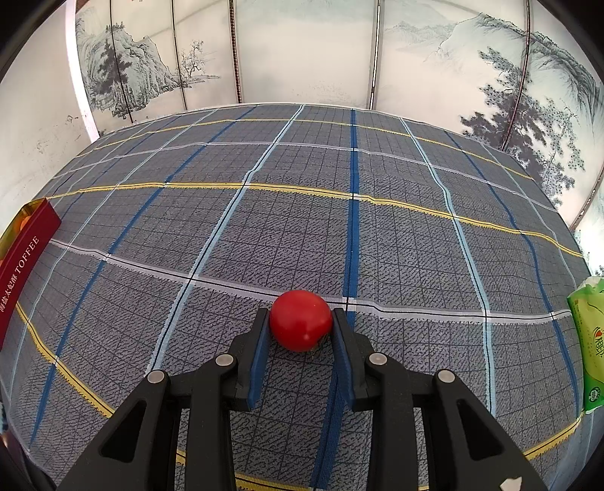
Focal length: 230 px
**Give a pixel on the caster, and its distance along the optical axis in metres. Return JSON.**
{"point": null, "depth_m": null}

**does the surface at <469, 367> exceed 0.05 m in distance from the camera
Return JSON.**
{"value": true}

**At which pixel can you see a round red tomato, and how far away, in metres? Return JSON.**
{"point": [301, 326], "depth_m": 0.10}

